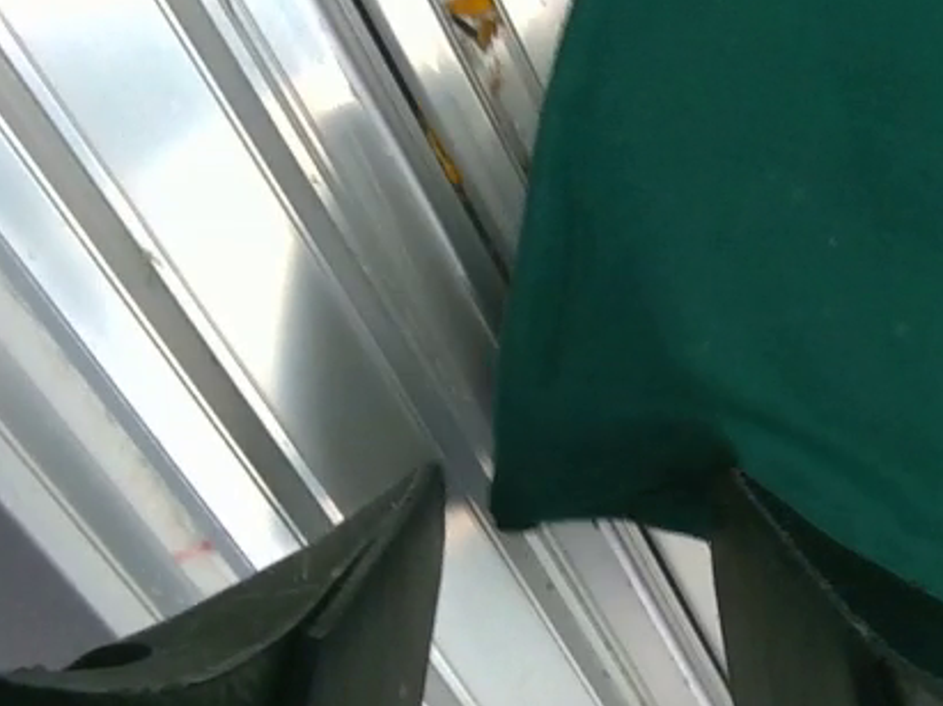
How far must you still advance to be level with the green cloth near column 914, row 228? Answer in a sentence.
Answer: The approach depth from the fingertips to the green cloth near column 914, row 228 is about 27 mm.
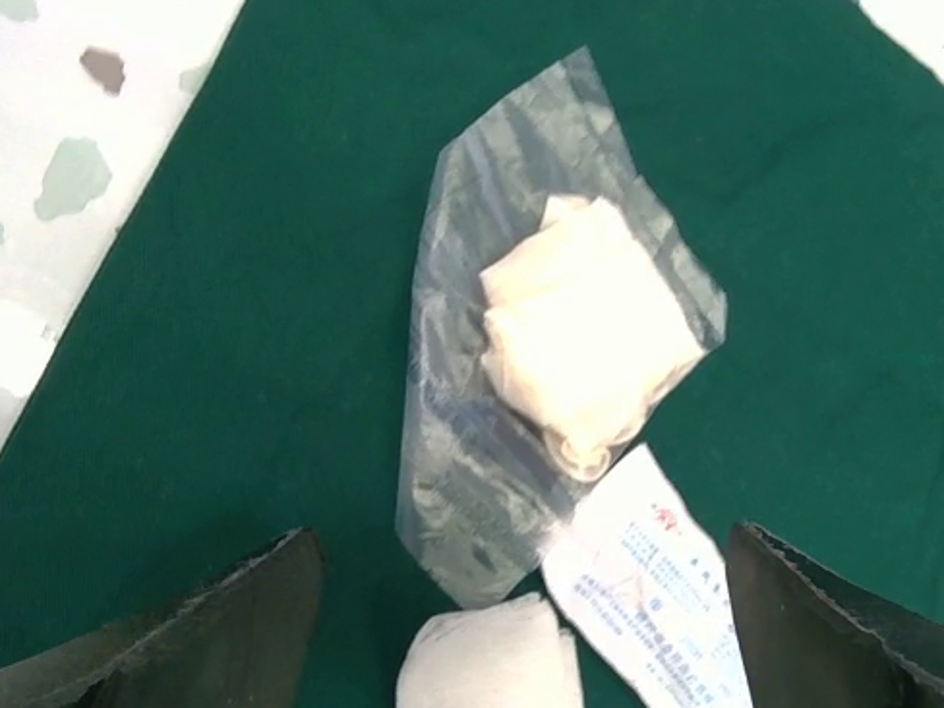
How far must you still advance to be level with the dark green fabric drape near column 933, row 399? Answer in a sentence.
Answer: The approach depth from the fingertips to the dark green fabric drape near column 933, row 399 is about 122 mm.
